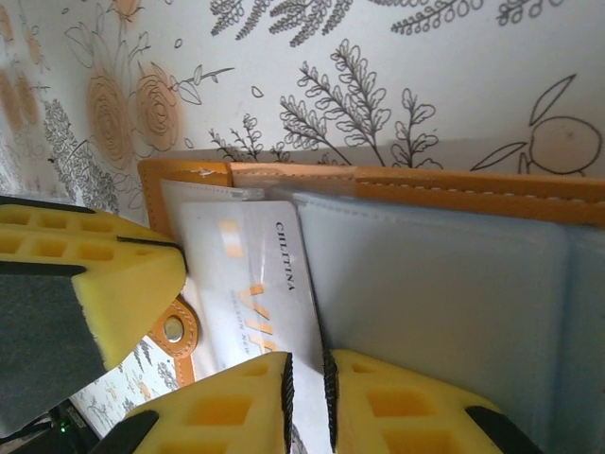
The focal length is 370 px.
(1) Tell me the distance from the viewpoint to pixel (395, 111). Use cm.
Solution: I'd say 7 centimetres.
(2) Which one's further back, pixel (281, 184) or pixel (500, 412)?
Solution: Pixel (281, 184) is the farther one.
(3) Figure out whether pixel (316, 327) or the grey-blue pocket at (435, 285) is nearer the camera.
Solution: The grey-blue pocket at (435, 285) is closest.
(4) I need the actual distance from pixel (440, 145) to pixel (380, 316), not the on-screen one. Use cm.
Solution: The distance is about 4 centimetres.
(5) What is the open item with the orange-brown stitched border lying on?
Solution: A floral-patterned surface
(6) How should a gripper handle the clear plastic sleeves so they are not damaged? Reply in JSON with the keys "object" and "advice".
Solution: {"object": "clear plastic sleeves", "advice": "Grip gently and avoid pulling hard or creasing them, since thin, flexible plastic can tear or bend."}
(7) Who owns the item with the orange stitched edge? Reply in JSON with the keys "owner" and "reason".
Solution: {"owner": null, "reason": "The photo can't tell who owns it."}
